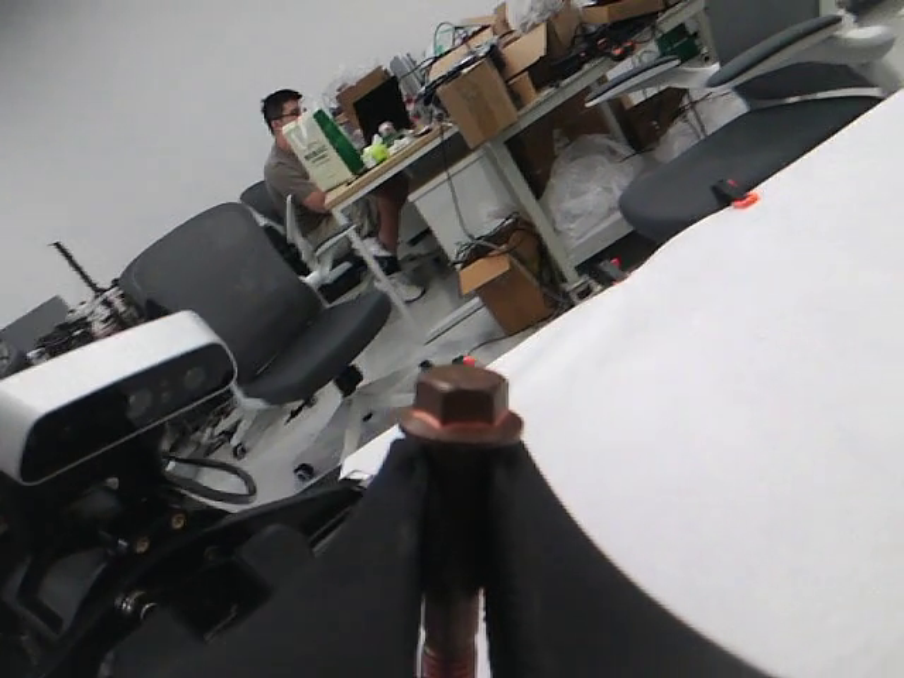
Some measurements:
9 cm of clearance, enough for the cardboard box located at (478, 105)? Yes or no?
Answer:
No
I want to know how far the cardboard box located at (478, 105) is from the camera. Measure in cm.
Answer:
190.9 cm
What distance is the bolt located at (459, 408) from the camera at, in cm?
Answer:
10.1 cm
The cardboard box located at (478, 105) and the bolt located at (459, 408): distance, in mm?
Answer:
1899 mm
